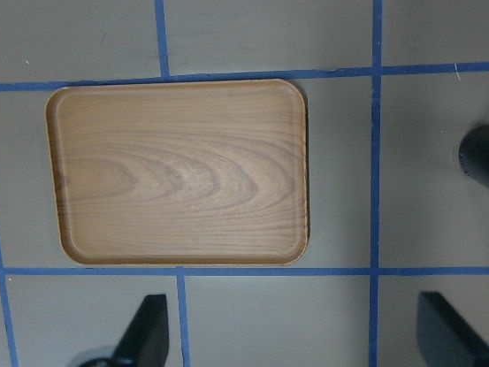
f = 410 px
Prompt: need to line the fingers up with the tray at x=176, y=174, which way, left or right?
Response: Left.

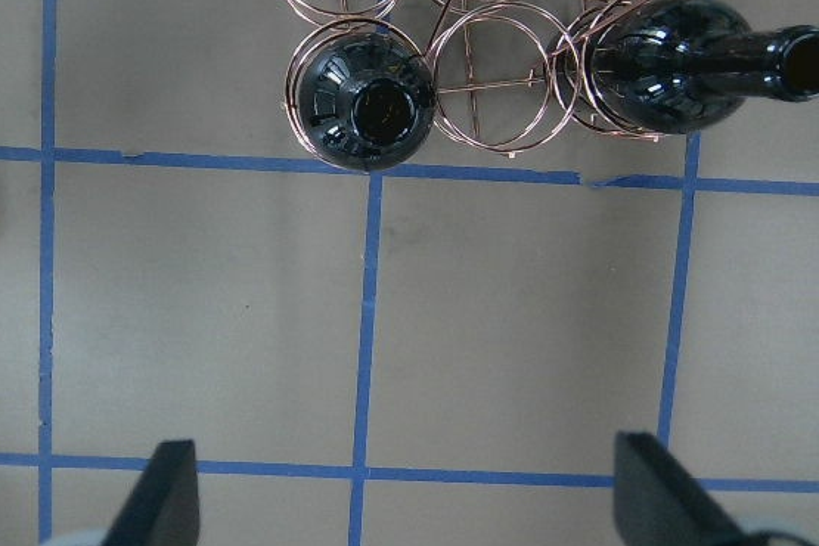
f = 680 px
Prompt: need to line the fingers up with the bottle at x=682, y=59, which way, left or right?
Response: Right.

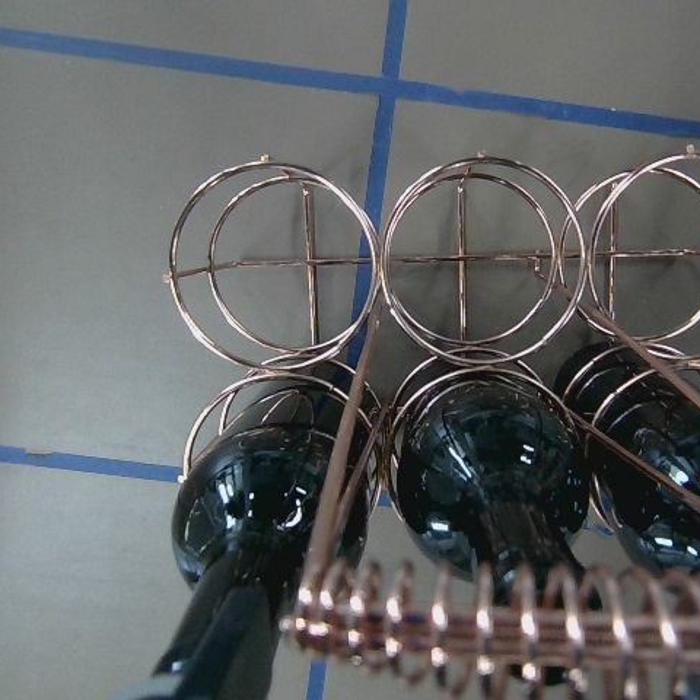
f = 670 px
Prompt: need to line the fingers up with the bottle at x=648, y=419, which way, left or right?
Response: Right.

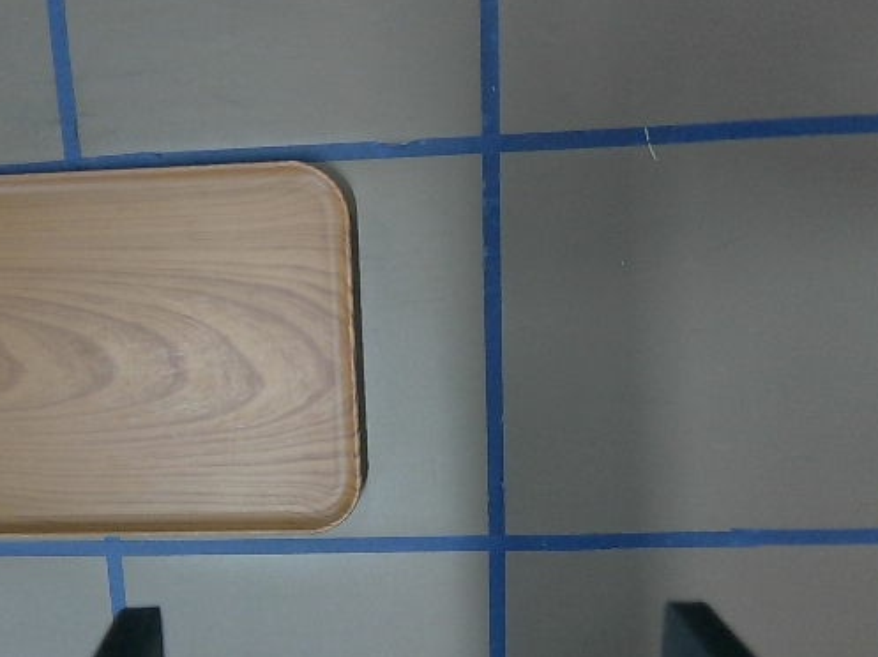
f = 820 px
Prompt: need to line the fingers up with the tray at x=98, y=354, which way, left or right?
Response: Left.

